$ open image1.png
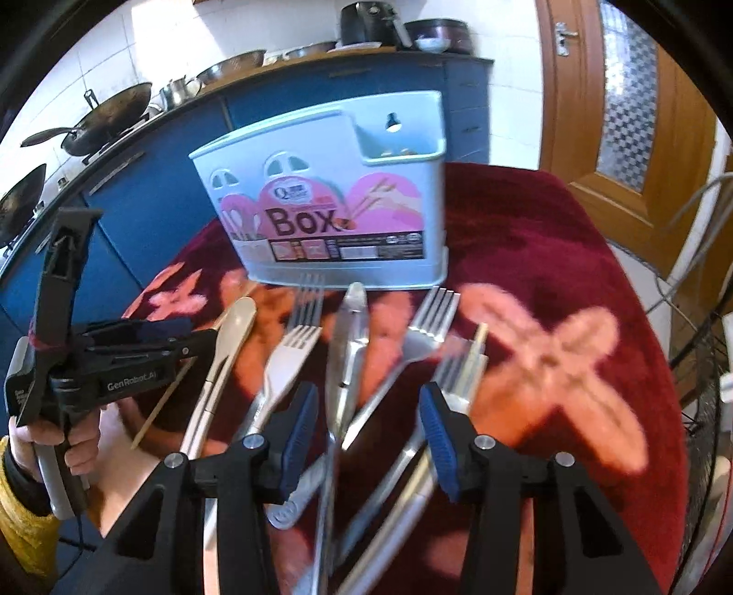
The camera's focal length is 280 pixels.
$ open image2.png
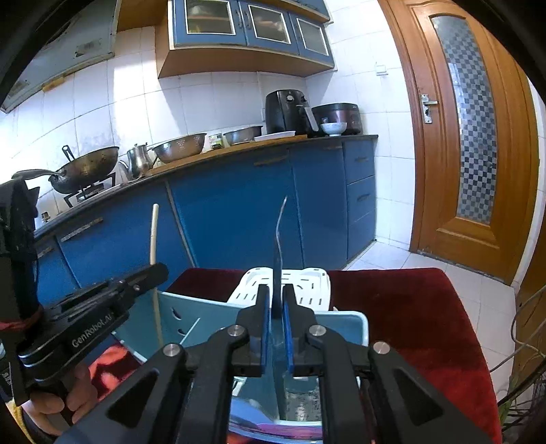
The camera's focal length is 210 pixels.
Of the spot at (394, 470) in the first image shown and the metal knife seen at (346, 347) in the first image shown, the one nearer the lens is the spot at (394, 470) in the first image shown.
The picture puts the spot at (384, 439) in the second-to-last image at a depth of 139 mm.
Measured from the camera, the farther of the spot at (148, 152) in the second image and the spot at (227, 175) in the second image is the spot at (148, 152) in the second image.
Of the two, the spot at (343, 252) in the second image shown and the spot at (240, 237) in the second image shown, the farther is the spot at (343, 252) in the second image shown.
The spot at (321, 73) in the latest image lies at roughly 1195 mm from the camera.
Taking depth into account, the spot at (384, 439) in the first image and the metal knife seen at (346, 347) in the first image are 63 mm apart.
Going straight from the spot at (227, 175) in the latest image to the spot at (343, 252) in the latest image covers 853 mm.
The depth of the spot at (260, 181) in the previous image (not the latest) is 168 mm.
